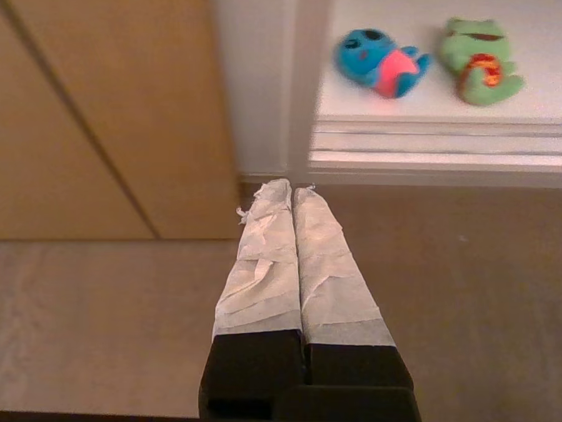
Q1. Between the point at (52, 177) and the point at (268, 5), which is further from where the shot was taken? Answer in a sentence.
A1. As for the point at (268, 5) and the point at (52, 177), the farther away is the point at (52, 177).

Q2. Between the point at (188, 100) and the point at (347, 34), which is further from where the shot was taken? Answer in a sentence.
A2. As for the point at (347, 34) and the point at (188, 100), the farther away is the point at (347, 34).

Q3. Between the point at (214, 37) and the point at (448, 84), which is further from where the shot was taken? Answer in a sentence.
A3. As for the point at (448, 84) and the point at (214, 37), the farther away is the point at (448, 84).

